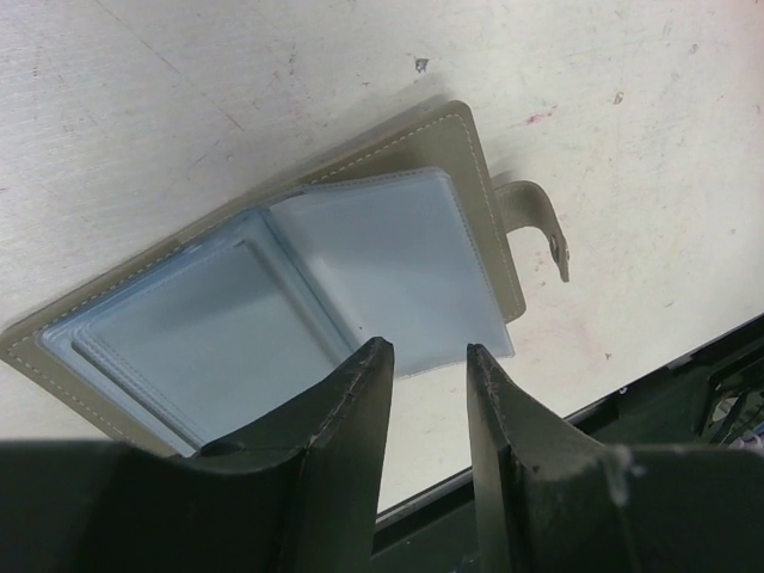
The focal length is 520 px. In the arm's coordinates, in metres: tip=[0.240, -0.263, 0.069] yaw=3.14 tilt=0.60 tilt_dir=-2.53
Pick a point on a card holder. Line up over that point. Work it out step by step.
Card holder: pixel (51, 346)
Going straight down, the gripper lands at: (369, 282)
Gap right in the image ≈ -0.097 m
Gap up in the image ≈ -0.002 m
Image right, in the arm's axes = (cos(yaw), sin(yaw)) = (cos(3.14), sin(3.14)) = (-1.000, 0.002)
Image up, in the arm's axes = (-sin(yaw), cos(yaw)) = (-0.002, -1.000)
Move = gap right * image right + gap up * image up = -0.097 * (-1.000, 0.002) + (-0.002) * (-0.002, -1.000) = (0.097, 0.002) m
New position = tip + move = (0.240, -0.263) + (0.097, 0.002) = (0.337, -0.261) m
Distance to move = sqrt(0.097^2 + 0.002^2) = 0.097 m
Lined up before the move (within 0.02 m)? 0.097 >= 0.02, so no
